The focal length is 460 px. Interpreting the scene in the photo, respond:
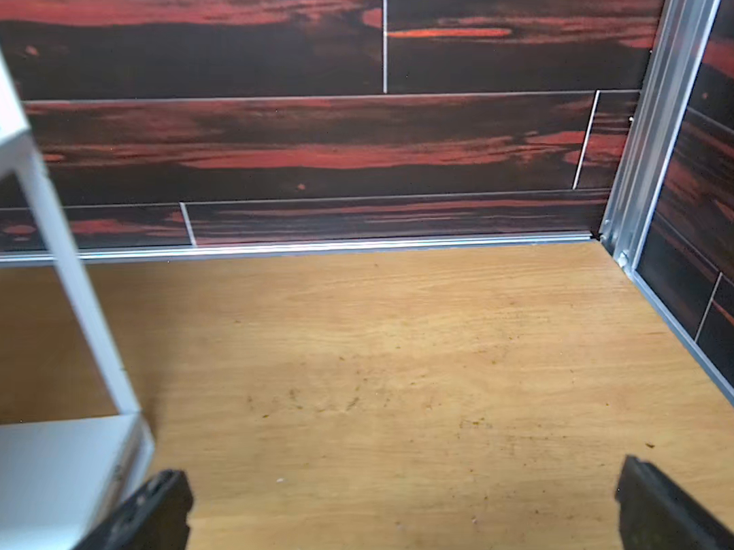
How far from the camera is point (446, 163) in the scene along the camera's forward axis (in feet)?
1.578

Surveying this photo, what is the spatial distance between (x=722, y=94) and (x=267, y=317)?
0.440 m

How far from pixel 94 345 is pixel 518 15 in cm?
40.8

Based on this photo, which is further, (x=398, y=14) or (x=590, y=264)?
(x=590, y=264)

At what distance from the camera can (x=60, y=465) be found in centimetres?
27.6

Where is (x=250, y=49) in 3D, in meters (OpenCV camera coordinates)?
(-0.106, -0.194, 0.409)

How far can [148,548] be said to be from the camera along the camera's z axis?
0.295 feet

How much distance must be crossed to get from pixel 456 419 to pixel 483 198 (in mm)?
258

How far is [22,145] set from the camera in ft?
0.674

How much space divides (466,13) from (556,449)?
34.1 centimetres

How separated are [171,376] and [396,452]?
18.3 centimetres

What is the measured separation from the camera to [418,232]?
1.755 ft

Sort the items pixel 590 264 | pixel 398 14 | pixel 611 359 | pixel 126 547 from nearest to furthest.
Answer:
1. pixel 126 547
2. pixel 611 359
3. pixel 398 14
4. pixel 590 264

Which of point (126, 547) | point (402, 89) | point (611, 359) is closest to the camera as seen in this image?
point (126, 547)

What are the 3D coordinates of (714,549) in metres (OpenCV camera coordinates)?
(0.054, 0.040, 0.072)

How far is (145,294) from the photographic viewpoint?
45.2cm

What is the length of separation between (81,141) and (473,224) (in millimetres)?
422

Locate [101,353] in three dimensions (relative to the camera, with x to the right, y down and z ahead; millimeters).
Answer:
(-151, 40, 275)

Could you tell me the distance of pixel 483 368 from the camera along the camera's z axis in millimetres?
368

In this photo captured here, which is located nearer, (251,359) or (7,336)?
(251,359)

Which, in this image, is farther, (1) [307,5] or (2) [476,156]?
(2) [476,156]

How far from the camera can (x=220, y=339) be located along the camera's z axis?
15.76 inches

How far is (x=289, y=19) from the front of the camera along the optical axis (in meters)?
0.393
